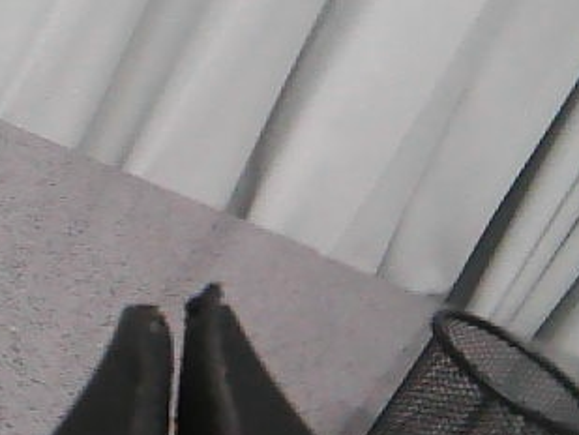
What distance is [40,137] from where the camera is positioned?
650 millimetres

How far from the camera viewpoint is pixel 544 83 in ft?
2.56

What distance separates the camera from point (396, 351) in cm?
68.3

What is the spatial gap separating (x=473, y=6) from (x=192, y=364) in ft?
2.09

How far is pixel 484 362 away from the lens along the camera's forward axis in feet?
1.68

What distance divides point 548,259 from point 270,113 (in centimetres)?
28.5

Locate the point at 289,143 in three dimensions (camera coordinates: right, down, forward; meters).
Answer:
(0.000, -0.058, 0.733)

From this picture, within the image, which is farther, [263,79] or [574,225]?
[574,225]

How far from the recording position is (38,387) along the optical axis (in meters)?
0.41

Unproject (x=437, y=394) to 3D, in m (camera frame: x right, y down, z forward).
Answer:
(0.068, 0.082, 0.462)

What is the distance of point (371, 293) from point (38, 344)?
363mm

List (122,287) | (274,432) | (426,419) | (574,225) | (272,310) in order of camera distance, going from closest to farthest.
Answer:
(274,432) < (426,419) < (122,287) < (272,310) < (574,225)

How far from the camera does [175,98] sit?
2.188ft

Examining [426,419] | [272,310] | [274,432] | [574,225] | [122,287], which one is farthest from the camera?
[574,225]

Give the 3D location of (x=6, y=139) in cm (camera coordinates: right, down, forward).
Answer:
(-19.3, -5.2, 61.5)

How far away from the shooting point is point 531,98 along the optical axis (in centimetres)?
78.7

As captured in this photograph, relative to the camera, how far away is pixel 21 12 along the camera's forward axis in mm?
606

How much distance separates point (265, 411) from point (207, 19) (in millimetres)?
584

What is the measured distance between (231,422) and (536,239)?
0.77 m

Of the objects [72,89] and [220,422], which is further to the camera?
[72,89]

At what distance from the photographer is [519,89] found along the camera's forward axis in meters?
0.78

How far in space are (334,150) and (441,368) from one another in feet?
0.99
